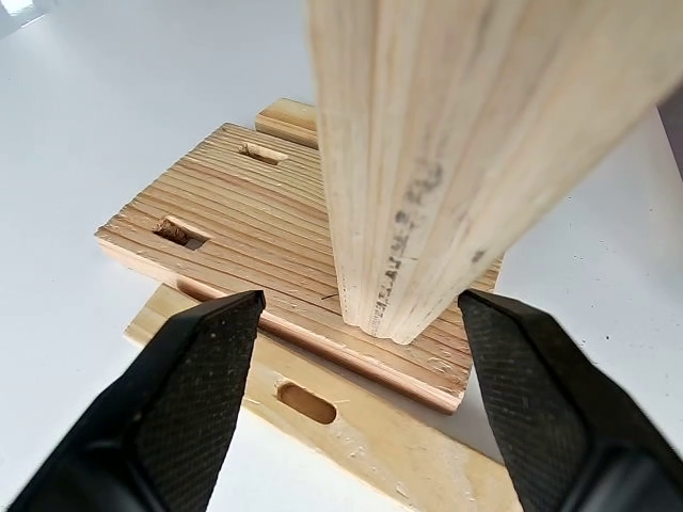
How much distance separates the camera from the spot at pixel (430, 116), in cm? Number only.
5.3

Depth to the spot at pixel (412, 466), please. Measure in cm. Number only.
13.6

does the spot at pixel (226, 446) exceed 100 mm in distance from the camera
no

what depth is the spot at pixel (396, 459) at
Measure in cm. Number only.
13.7

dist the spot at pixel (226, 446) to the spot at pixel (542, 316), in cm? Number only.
7.7

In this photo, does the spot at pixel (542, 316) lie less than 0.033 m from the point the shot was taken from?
no

